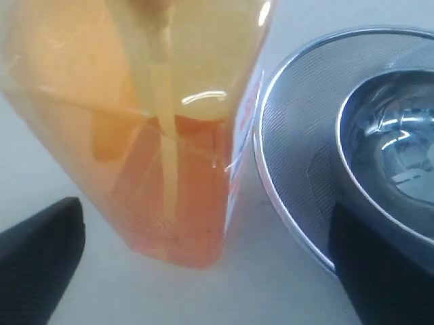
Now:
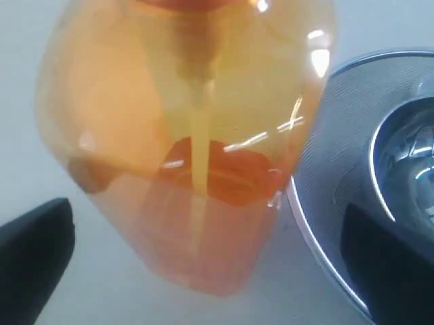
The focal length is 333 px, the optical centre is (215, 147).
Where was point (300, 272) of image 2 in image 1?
[276, 246]
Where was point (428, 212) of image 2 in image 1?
[394, 179]
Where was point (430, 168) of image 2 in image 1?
[397, 139]
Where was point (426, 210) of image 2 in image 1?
[393, 178]
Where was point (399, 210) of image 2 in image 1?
[369, 183]
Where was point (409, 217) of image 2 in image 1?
[378, 187]
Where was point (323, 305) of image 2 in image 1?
[298, 276]
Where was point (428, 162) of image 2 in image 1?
[395, 134]
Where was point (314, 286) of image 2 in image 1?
[290, 259]
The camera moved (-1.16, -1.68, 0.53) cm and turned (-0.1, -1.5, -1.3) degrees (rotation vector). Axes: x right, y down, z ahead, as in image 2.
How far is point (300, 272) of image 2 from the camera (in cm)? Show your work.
Match in image 1: (276, 246)
Lens distortion: small
With the camera's turn undone = (276, 246) rotated by (0.1, 1.5, 1.3) degrees = (283, 247)
Parallax in y = 247 - 272 = -25 px
Pixels from centre = 247 - 147 = 100 px
Depth = (focal length * move down - pixels from centre * move ahead) / parallax = (333 * (-1.68) - 100 * 0.53) / (-25) = (-559.44 - 53) / (-25) = -612.44 / (-25) = 24.5 cm
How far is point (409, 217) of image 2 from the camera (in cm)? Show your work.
Match in image 1: (378, 187)
Lens distortion: small
With the camera's turn undone = (378, 187) rotated by (0.1, 1.5, 1.3) degrees = (388, 191)
Parallax in y = 191 - 217 = -26 px
Pixels from centre = 191 - 147 = 44 px
Depth = (focal length * move down - pixels from centre * move ahead) / parallax = (333 * (-1.68) - 44 * 0.53) / (-26) = (-559.44 - 23.32) / (-26) = -582.76 / (-26) = 22.4 cm
